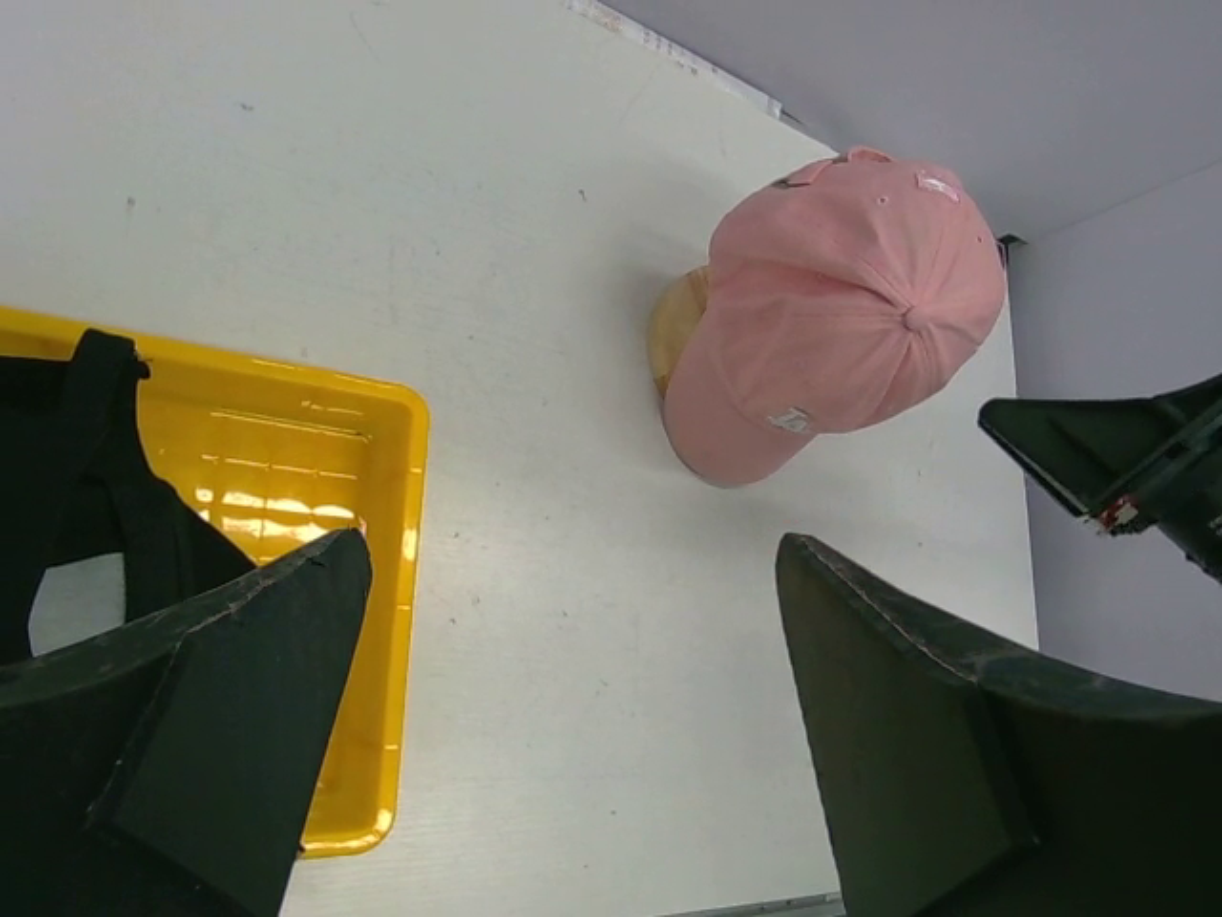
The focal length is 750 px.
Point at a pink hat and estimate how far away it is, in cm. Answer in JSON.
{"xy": [850, 306], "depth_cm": 43.5}
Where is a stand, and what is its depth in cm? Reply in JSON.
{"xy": [669, 329], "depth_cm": 59.1}
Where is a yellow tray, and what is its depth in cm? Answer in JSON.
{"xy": [287, 459], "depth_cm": 44.6}
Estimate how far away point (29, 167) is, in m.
0.408
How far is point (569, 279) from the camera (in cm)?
57.8
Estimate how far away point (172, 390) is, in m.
0.404
